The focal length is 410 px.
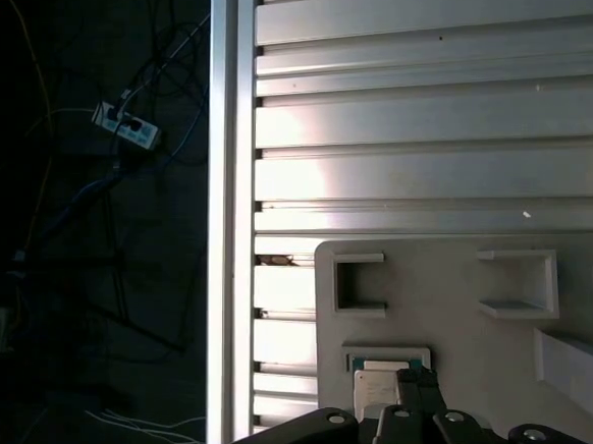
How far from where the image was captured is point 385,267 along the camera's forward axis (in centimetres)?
27.3

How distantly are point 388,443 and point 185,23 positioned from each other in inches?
52.30

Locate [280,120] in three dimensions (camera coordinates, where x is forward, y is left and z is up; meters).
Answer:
(0.299, 0.012, 0.074)

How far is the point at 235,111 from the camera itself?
306mm

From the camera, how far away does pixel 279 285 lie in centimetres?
29.2

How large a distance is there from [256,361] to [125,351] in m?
1.057

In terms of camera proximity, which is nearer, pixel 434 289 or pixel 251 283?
pixel 434 289

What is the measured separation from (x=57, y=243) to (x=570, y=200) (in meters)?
1.374

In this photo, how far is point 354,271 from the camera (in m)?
0.277

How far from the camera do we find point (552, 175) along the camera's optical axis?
0.844 ft

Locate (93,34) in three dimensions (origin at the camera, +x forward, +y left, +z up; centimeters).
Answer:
(126.7, 63.7, 58.9)

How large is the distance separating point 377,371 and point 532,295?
0.104m

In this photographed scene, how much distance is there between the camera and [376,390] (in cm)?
25.4

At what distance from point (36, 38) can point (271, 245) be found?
1.455m

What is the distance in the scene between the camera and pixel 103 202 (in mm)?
1232

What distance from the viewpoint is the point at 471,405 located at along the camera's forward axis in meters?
0.256

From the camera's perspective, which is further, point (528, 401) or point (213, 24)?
point (213, 24)

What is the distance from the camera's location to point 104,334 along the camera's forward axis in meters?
1.208

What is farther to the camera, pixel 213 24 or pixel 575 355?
pixel 213 24

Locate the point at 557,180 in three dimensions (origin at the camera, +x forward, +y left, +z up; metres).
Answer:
(0.257, -0.165, 0.026)

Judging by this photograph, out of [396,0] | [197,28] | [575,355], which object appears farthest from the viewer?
[197,28]

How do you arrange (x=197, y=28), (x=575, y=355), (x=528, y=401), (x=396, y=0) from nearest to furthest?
(x=575, y=355), (x=528, y=401), (x=396, y=0), (x=197, y=28)

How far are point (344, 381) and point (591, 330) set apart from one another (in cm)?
15.5
